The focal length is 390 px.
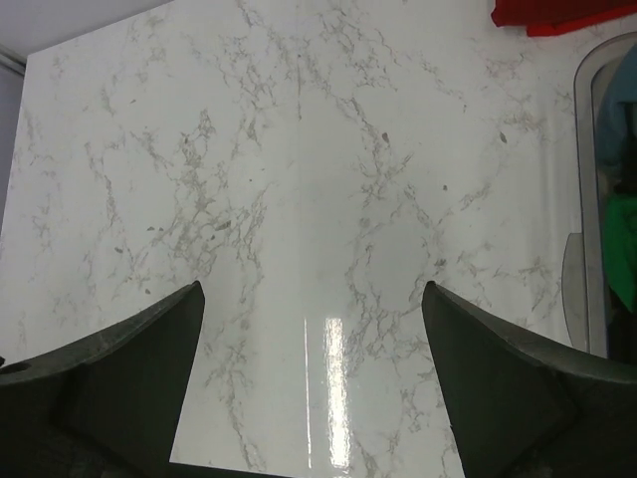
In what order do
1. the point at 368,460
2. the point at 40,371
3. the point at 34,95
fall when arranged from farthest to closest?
the point at 34,95
the point at 368,460
the point at 40,371

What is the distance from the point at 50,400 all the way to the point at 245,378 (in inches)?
17.02

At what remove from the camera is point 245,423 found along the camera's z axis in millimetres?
460

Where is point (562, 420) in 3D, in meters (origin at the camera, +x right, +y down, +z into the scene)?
(0.042, 0.031, 0.066)

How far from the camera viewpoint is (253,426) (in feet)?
1.50

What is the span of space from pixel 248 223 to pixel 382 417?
0.28 meters

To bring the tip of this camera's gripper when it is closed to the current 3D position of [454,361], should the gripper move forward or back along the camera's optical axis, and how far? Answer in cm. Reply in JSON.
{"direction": "back", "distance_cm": 3.1}

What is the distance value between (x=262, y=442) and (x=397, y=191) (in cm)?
33.0

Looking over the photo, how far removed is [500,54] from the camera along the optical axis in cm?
43.6

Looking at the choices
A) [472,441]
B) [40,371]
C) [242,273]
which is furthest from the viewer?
[242,273]

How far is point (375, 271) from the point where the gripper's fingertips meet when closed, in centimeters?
29.9

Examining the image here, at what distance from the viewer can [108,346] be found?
0.291ft

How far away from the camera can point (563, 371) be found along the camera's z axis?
69mm

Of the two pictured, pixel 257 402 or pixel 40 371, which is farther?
pixel 257 402

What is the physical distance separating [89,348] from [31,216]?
0.74 m

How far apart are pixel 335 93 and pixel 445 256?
252mm

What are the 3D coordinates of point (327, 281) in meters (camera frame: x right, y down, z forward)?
(0.013, 0.049, 0.457)

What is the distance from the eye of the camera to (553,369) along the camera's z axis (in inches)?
2.82

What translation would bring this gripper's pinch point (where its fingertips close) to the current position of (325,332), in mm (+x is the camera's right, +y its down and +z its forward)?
(13, 85, 298)

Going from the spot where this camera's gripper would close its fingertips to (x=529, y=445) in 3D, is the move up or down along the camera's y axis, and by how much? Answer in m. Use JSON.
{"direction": "down", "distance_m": 0.020}

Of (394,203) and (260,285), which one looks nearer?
(394,203)

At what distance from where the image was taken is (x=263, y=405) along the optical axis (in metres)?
0.46

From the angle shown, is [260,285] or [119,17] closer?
[260,285]

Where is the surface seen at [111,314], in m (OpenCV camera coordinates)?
(-0.299, 0.109, 0.564)

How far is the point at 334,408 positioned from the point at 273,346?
0.10 meters

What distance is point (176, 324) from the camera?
122 mm

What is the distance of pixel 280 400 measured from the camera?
0.45 meters
